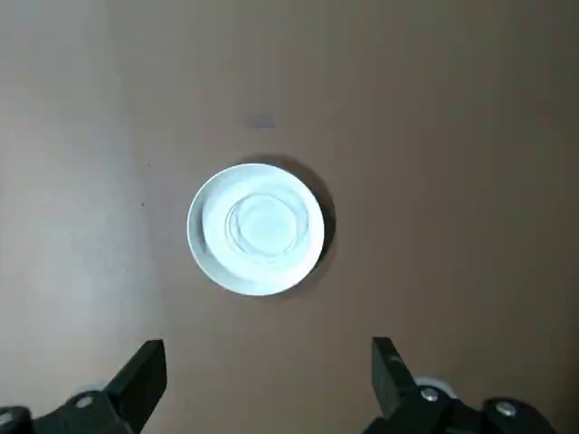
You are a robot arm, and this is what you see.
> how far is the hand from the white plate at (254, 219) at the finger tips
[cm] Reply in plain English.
The white plate at (254, 219) sits 33.4 centimeters from the gripper's fingertips.
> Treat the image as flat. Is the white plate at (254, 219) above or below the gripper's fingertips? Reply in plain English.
The white plate at (254, 219) appears above the gripper's fingertips in the image.
